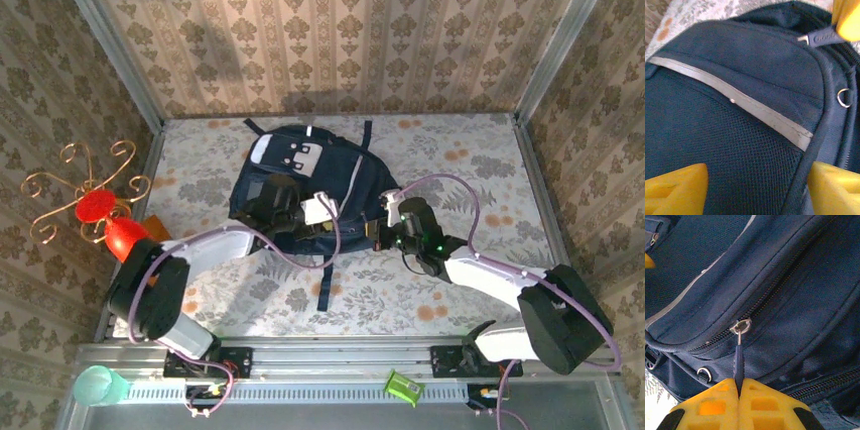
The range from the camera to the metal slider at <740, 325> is 10.9 centimeters.
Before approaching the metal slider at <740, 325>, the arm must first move 0.2 centimeters right and 2.4 centimeters up.
